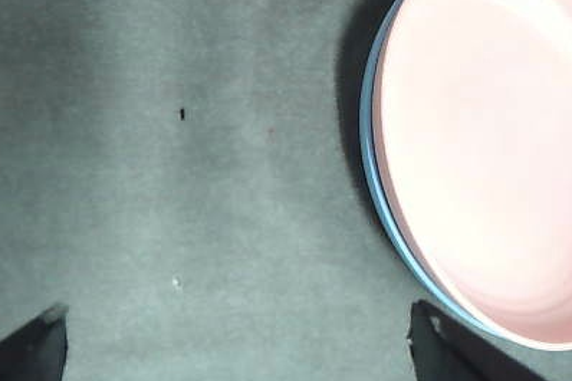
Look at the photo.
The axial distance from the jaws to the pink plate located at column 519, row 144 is 9 inches.
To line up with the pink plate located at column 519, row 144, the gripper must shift right.
